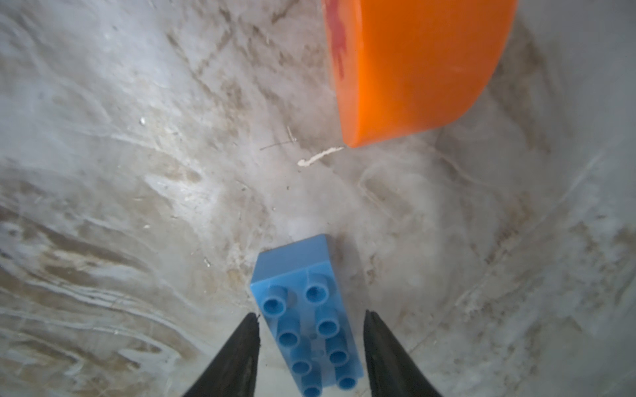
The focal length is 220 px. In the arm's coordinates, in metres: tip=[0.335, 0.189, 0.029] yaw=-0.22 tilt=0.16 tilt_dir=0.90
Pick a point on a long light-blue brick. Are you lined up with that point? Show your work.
Long light-blue brick: pixel (305, 321)
Going straight down, the gripper lands at: (314, 323)
Error right in the image ≈ -0.003 m
Error up in the image ≈ 0.006 m
Image right, in the arm's axes = (cos(yaw), sin(yaw)) = (cos(-0.22), sin(-0.22)) = (0.976, -0.218)
Image up, in the arm's axes = (-sin(yaw), cos(yaw)) = (0.218, 0.976)
Move = error right × image right + error up × image up = -0.003 × (0.976, -0.218) + 0.006 × (0.218, 0.976) = (-0.002, 0.007) m
Target = tip + move = (0.335, 0.189) + (-0.002, 0.007) = (0.333, 0.196) m
Distance to move = √((-0.002)² + 0.007²) = 0.007 m
Lined up (within 0.02 m)? 0.007 < 0.02, so yes
